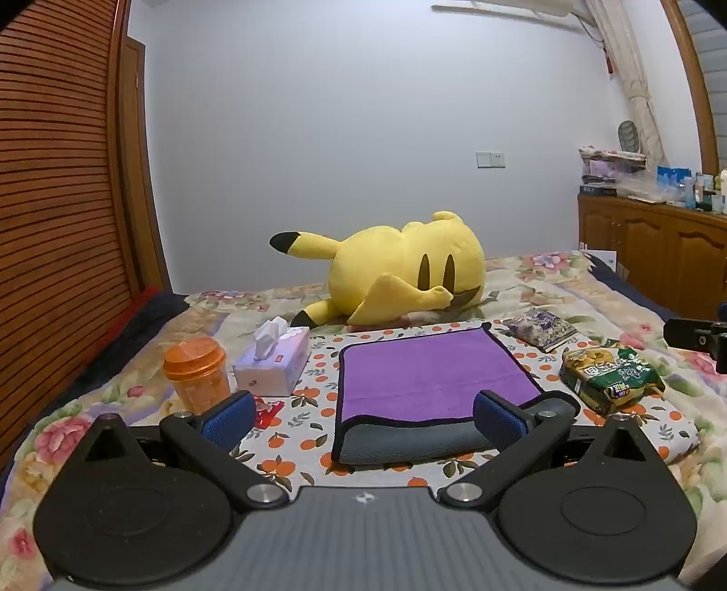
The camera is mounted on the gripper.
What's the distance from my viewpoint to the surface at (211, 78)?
About 1.448 m
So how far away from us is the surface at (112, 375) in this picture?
About 0.552 m
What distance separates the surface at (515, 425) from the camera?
About 0.101 m
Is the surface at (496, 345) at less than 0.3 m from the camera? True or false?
False
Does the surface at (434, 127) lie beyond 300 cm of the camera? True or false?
False
